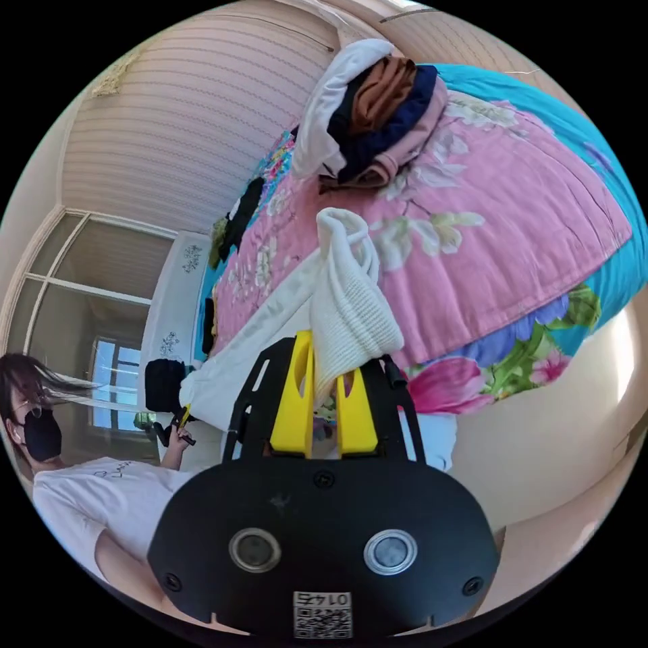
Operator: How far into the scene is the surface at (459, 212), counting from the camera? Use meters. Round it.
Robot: Looks like 0.23 m.
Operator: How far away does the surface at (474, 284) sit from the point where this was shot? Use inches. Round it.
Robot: 9 in or so.
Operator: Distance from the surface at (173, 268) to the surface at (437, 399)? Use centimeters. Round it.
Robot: That's roughly 296 cm.
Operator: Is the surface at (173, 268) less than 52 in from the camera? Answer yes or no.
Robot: No
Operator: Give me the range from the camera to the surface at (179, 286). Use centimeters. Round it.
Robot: I'd estimate 198 cm.
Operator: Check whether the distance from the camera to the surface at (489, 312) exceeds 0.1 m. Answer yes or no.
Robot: Yes
